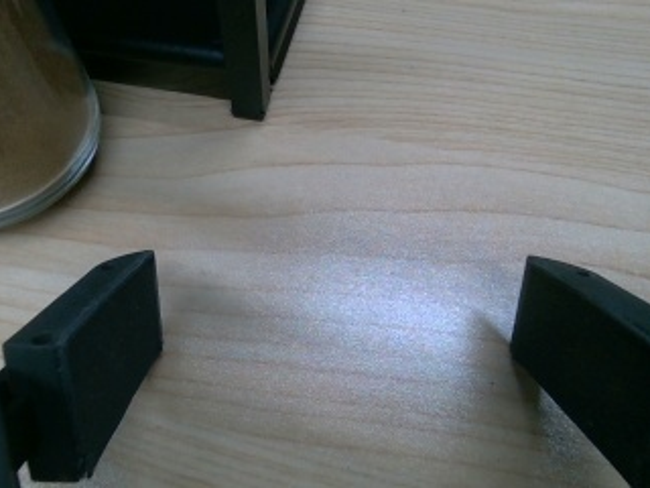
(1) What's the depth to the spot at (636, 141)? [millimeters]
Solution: The camera is 73 millimeters from the spot at (636, 141).
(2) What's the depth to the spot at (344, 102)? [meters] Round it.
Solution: Depth: 0.08 meters.
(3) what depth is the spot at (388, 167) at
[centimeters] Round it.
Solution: Its depth is about 7 centimeters.
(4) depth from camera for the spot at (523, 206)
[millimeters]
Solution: Looks like 68 millimeters.
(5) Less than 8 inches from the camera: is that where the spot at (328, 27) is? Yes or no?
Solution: Yes
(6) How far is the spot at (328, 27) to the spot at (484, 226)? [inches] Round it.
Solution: Best guess: 2 inches.
